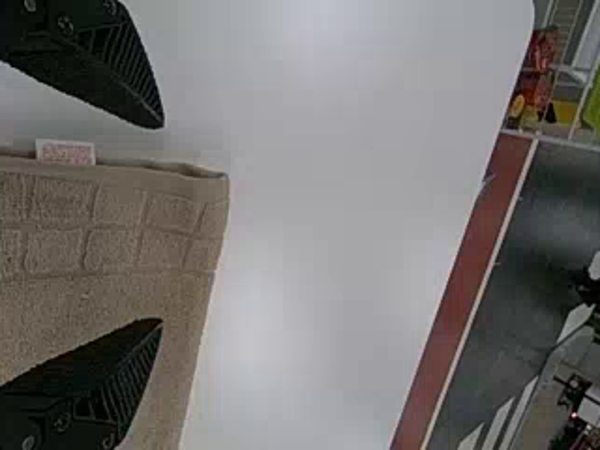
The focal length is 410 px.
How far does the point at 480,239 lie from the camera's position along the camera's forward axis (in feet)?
8.901

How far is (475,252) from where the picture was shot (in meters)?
2.736

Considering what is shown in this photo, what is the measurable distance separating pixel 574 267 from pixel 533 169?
261.8cm

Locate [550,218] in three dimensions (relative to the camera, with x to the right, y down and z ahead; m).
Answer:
(2.232, -0.058, 3.487)

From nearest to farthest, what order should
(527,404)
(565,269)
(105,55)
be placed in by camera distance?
(105,55) → (565,269) → (527,404)

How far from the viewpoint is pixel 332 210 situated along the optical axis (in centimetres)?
36.7

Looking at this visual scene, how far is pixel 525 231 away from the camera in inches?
125.46

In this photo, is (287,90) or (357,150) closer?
(287,90)

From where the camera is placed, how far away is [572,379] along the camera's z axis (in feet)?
20.860

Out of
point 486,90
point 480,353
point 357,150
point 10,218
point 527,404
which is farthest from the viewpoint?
point 527,404

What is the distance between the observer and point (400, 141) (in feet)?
1.293

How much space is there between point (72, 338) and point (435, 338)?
9.882 ft

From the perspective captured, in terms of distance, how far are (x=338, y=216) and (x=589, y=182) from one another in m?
4.633

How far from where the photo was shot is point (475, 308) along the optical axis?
296.0cm

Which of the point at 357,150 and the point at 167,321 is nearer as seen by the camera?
the point at 167,321

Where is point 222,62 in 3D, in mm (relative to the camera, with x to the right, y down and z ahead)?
(-48, -101, 254)

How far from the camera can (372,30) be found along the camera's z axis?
32.2cm

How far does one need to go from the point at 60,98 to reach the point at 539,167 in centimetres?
333.3

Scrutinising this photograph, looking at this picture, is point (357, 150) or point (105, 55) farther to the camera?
point (357, 150)

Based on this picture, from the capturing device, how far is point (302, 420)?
45.7 cm

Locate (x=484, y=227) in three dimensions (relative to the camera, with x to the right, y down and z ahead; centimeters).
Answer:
(125.0, 1.9, 267.8)

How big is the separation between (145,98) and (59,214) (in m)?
0.102

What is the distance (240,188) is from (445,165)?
274mm
